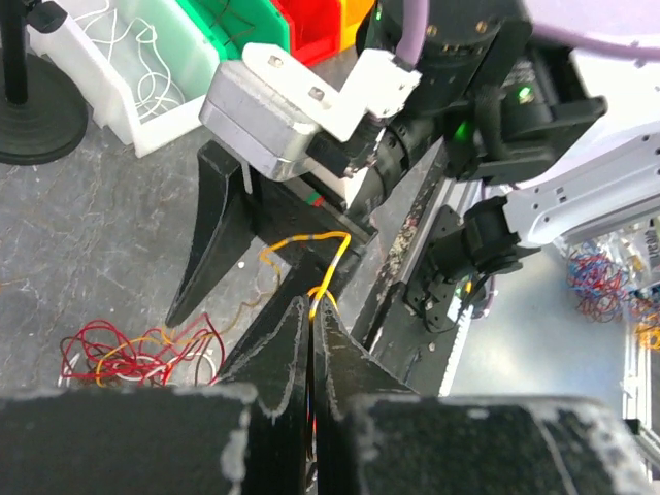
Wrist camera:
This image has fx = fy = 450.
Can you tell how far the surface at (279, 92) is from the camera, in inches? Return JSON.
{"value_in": 5.8}
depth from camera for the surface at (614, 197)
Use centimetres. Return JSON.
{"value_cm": 44.4}
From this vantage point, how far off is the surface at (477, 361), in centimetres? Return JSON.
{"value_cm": 62.4}
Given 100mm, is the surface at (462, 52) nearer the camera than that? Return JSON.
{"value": false}
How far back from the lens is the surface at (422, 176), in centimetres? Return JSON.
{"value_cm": 70.8}
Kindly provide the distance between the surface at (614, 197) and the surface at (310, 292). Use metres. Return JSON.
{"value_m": 0.379}
